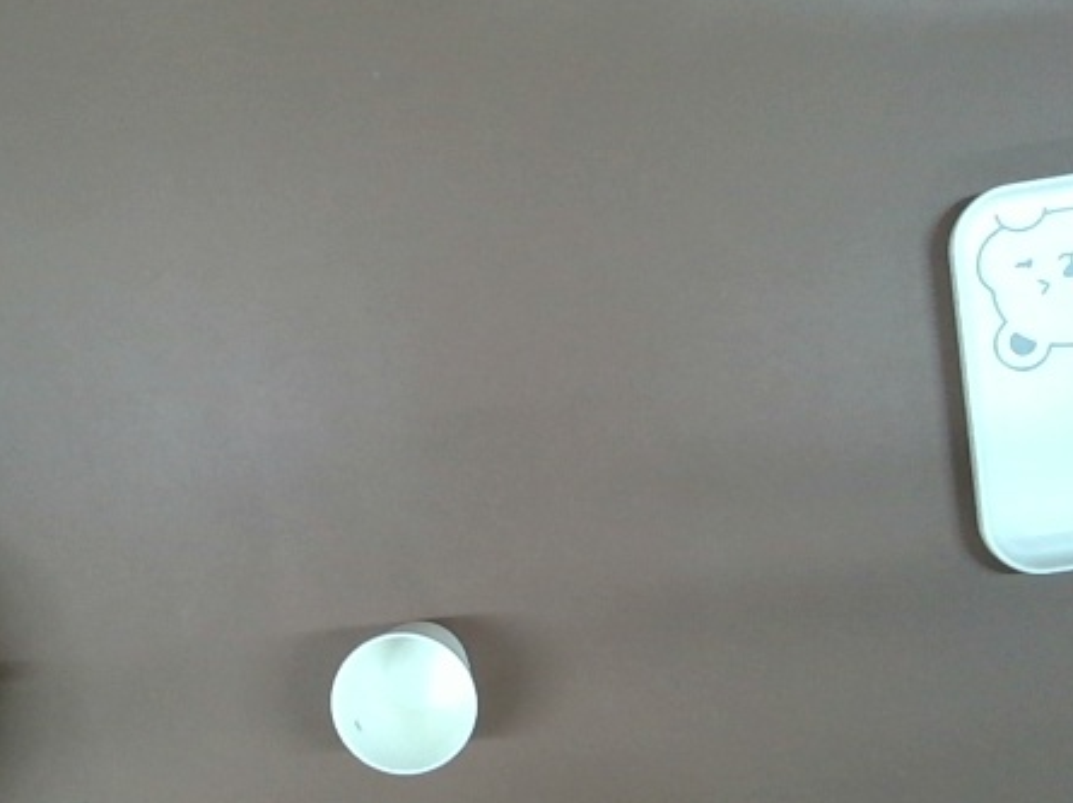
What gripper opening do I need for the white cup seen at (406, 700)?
I'd say 7.9 centimetres.

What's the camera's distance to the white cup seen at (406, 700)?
Its depth is about 52.0 centimetres.

